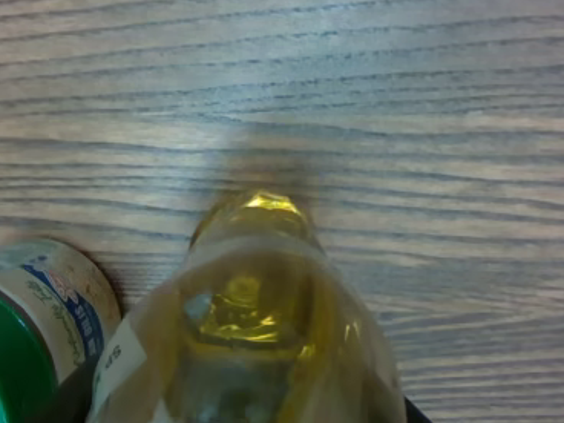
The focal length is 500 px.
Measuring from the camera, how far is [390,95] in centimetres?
18.0

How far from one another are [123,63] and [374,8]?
0.092 metres

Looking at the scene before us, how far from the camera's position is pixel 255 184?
182 millimetres

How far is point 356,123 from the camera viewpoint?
18.1 cm

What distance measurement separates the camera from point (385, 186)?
0.602ft

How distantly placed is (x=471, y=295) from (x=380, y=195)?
5.0 centimetres

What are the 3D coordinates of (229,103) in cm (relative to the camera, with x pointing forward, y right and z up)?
(17.9, -1.9, 3.9)

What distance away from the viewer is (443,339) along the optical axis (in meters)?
0.190

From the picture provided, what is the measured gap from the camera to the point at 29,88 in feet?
0.578

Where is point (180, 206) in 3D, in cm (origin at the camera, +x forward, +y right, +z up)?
(18.3, -3.8, 0.2)

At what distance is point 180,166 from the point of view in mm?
181

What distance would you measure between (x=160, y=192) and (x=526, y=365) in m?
0.150

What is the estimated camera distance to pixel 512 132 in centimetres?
18.2

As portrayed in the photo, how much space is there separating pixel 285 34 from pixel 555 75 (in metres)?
0.096

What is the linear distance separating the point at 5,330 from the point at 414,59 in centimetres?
15.4

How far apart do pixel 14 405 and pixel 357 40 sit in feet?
0.501

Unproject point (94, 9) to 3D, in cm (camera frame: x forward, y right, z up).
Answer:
(17.4, -6.8, 7.4)

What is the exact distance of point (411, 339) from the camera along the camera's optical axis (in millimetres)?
190
